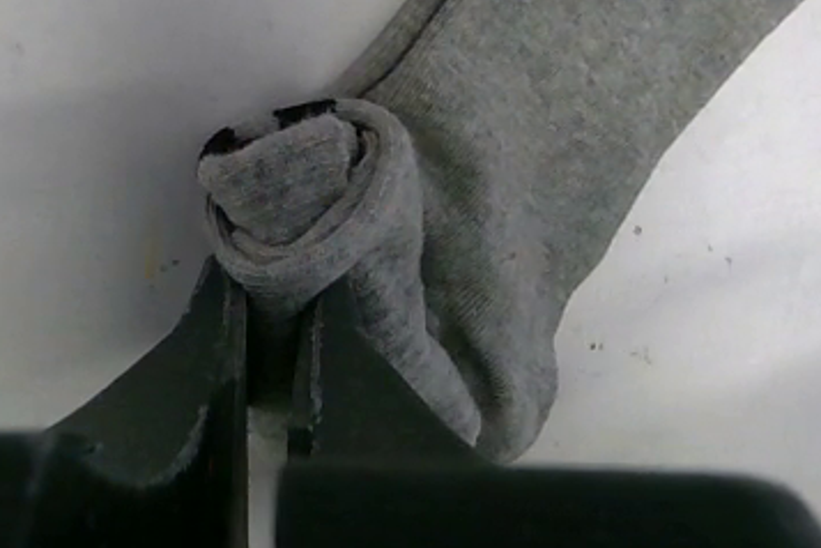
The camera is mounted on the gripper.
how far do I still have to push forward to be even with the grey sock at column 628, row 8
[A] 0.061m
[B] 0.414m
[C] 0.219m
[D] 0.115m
[A]

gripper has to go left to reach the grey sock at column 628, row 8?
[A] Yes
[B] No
[B]

